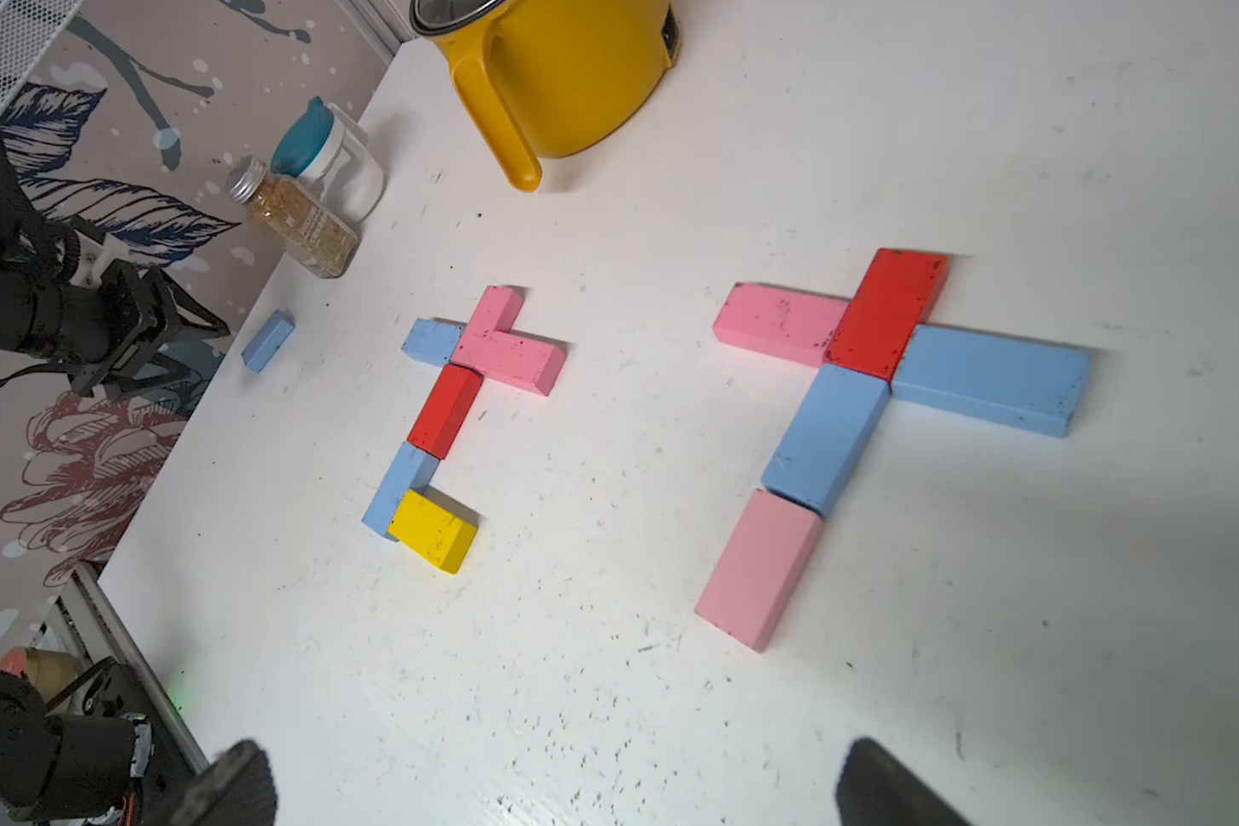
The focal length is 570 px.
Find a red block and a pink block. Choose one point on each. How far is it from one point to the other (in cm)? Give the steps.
Red block: pixel (907, 277), depth ≈ 26.0 cm
Pink block: pixel (748, 589), depth ≈ 24.5 cm
Offset in the image plane ≈ 15.0 cm
Depth offset = 26.0 - 24.5 = 1.5 cm
Distance = √(offset in the image plane² + depth offset²) = √(15.0² + 1.5²) = 15.1 cm
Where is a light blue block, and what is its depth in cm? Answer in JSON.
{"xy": [408, 476], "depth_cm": 39.1}
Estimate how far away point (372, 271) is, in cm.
55.5
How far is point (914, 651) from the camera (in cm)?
21.9
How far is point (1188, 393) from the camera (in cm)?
20.5
